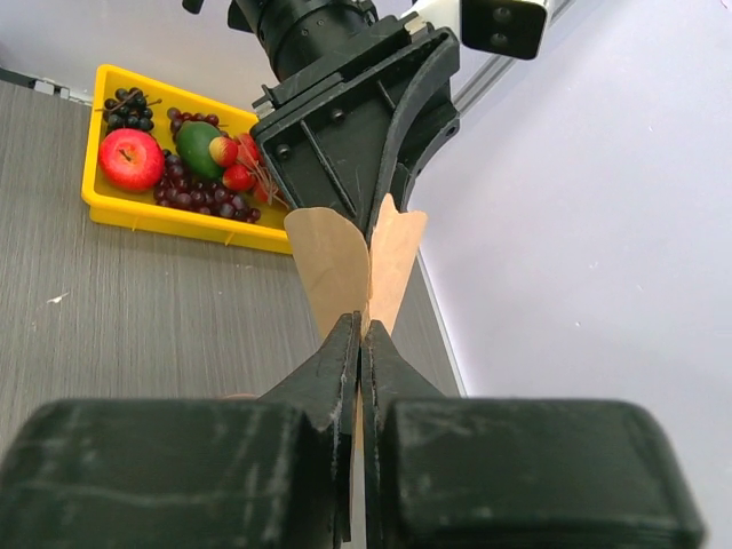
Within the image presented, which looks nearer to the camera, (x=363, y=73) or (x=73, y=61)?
(x=363, y=73)

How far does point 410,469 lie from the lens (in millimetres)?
32

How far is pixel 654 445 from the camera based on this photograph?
0.108 feet

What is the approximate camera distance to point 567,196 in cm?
70.5

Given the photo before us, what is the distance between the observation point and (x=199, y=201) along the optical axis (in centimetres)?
60.4

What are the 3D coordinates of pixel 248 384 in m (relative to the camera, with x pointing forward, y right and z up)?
(0.572, -0.152, -0.142)

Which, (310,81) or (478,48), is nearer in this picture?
(310,81)

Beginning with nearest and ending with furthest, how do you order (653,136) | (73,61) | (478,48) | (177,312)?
(478,48) → (177,312) → (653,136) → (73,61)

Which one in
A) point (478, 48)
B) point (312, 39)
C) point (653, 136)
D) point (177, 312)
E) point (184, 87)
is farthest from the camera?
point (184, 87)

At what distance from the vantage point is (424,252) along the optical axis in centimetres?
94.3

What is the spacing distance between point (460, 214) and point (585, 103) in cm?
28.5

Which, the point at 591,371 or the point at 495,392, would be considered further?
the point at 495,392

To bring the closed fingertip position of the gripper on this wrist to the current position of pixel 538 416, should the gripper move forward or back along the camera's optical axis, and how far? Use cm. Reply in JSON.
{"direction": "back", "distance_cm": 11.5}

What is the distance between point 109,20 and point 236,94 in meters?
0.207

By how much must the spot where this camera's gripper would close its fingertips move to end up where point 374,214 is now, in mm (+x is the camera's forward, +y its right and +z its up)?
(45, 6, 44)

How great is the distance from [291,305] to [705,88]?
62.9cm

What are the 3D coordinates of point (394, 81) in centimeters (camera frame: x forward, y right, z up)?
(20.2, 1.2, 8.7)

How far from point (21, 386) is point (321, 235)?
433 mm

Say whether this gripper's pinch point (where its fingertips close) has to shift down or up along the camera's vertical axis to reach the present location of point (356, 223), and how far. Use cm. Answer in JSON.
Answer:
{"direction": "up", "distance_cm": 4.0}

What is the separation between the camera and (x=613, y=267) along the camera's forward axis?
63.7 cm

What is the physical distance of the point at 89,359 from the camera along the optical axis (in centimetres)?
48.2

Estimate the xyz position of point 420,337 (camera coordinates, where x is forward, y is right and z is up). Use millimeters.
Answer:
(802, 94, -114)

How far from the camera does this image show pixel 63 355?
0.470m

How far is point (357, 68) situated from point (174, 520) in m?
0.208

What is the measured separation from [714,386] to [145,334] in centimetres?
68.1

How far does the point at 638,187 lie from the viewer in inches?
24.47

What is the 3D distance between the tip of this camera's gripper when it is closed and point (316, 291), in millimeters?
35
